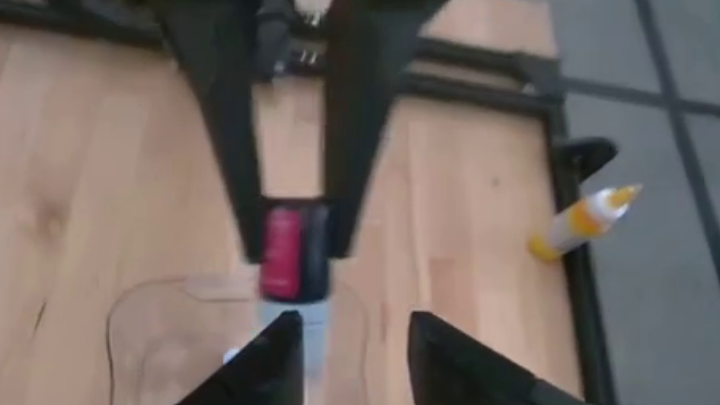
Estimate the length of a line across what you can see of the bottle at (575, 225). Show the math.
Physical size ~ 11.4 cm
Edge pixels: (530, 250), (639, 190)
Size in pixels = sqrt((639 - 530)**2 + (250 - 190)**2) = 124 px
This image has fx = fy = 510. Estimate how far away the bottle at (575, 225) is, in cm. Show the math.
Depth = focal length * physical size / size in pixels = 510 * 11.4 / 124 = 46.9 cm
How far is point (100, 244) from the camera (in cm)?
44.3
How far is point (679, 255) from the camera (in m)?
1.70
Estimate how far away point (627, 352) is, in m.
1.52
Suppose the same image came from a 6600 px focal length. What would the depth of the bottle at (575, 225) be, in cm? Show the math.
Depth = focal length * physical size / size in pixels = 6600 * 11.4 / 124 = 606.8 cm
